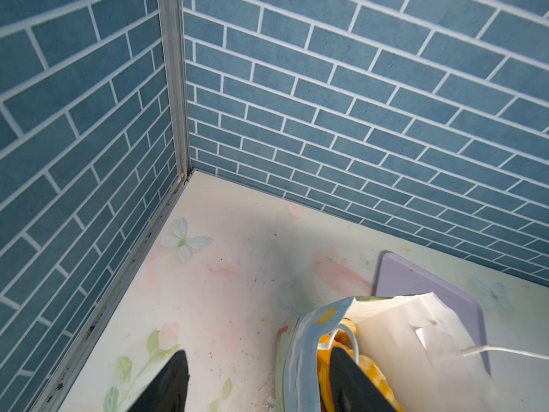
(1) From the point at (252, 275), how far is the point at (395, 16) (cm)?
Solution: Approximately 51.0 cm.
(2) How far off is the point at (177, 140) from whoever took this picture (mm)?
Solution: About 617 mm.
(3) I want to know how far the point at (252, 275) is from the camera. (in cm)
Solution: 52.8 cm.
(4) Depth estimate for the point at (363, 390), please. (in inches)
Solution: Looks like 2.6 in.
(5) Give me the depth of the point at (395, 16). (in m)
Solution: The camera is 0.405 m from the point at (395, 16).
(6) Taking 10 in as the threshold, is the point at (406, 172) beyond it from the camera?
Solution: Yes
